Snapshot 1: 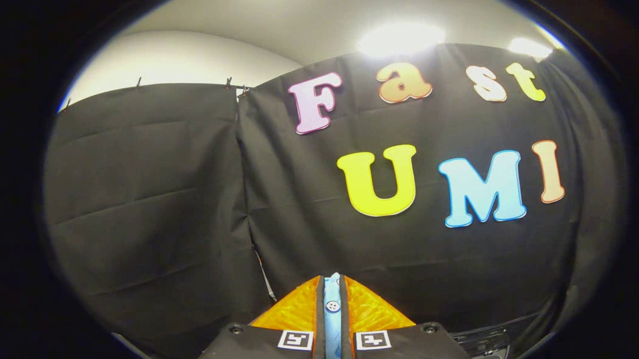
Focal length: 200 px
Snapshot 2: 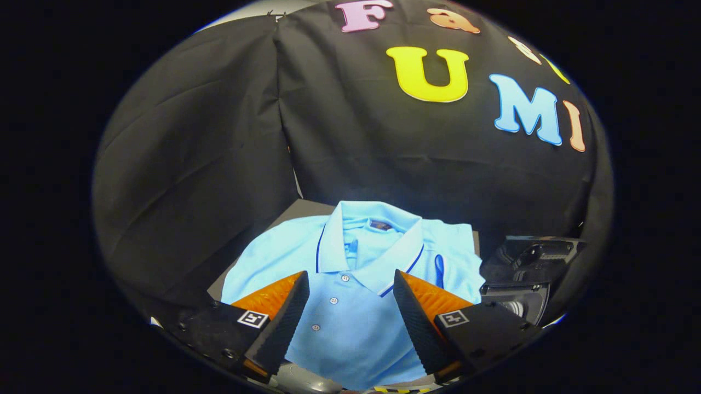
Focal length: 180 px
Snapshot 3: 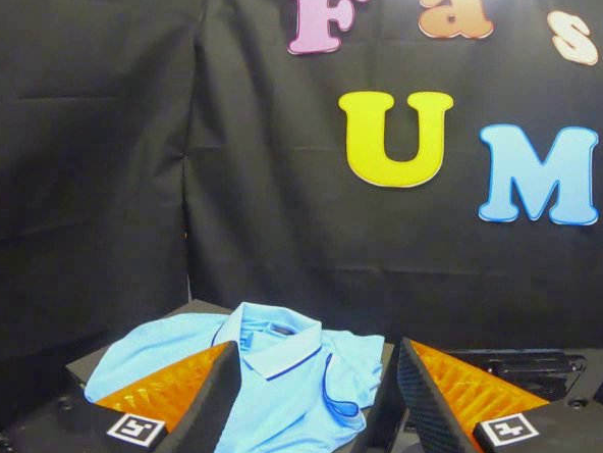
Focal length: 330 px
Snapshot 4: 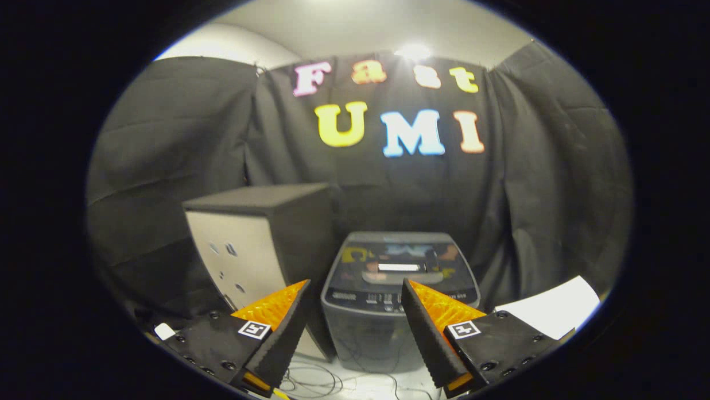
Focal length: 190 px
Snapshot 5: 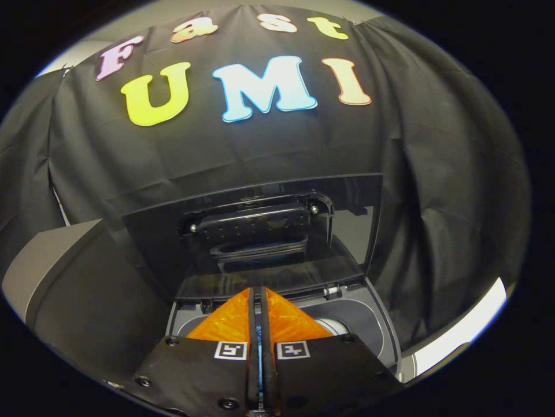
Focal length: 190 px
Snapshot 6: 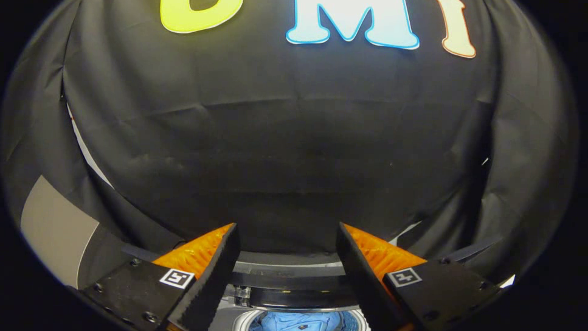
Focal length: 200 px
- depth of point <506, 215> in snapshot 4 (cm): 89.9
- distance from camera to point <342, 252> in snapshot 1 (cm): 81.8
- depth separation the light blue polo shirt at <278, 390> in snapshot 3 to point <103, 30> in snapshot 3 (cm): 31.8
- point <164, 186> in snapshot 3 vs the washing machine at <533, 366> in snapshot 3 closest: washing machine at <533, 366> in snapshot 3
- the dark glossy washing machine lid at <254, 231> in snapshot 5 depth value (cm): 22.5
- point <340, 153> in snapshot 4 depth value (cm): 109.9
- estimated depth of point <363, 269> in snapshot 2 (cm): 19.6
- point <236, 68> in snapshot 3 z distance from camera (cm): 90.7
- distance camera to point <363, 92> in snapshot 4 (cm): 102.8
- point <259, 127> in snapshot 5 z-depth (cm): 64.3
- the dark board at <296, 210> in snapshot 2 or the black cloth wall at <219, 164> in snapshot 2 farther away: black cloth wall
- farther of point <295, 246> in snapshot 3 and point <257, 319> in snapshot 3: point <295, 246> in snapshot 3
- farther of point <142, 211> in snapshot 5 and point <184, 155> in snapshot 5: point <184, 155> in snapshot 5
